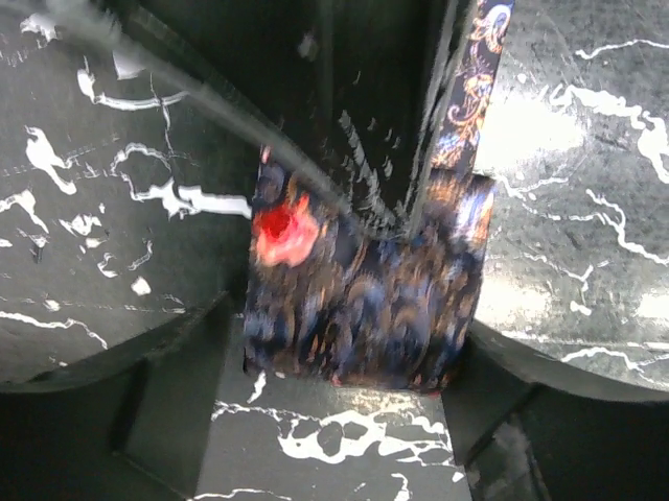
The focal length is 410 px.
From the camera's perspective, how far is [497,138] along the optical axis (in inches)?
5.44

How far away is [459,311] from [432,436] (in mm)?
92

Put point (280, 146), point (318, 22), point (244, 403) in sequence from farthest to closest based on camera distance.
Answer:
point (244, 403) → point (280, 146) → point (318, 22)

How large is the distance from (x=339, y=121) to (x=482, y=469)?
88 millimetres

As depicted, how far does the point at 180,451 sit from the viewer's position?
10.2cm

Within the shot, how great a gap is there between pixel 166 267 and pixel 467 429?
0.114 meters

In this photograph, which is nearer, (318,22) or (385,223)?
(318,22)

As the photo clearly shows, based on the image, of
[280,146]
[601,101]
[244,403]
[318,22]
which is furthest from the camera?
[244,403]

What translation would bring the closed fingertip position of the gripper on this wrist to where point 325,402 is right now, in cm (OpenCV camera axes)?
(-0.2, 4.1, 1.5)

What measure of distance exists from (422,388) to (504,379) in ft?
0.088

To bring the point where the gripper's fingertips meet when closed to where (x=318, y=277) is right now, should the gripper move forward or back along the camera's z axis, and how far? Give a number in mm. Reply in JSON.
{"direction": "back", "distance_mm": 48}

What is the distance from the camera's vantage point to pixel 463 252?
101 mm

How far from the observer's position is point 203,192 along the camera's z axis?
0.143 m

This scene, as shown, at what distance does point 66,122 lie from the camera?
137 mm

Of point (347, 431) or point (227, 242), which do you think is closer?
point (227, 242)

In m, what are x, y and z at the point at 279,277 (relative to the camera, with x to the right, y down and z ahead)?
(-0.014, 0.006, 0.102)

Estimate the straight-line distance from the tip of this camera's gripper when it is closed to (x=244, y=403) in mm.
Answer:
57

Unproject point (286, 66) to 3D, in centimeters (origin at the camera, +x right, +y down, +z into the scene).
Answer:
(-0.9, -3.4, 7.2)

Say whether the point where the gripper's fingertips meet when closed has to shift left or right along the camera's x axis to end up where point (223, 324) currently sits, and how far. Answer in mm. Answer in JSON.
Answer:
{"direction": "left", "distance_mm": 36}

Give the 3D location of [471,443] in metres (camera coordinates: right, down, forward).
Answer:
(0.036, 0.050, 0.106)

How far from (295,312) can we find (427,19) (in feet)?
0.227

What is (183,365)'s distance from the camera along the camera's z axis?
10.2 centimetres

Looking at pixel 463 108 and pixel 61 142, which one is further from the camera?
pixel 61 142

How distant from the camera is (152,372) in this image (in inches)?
3.32

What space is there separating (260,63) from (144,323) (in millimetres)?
119

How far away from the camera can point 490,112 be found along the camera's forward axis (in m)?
0.136

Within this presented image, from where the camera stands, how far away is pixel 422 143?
0.082 meters
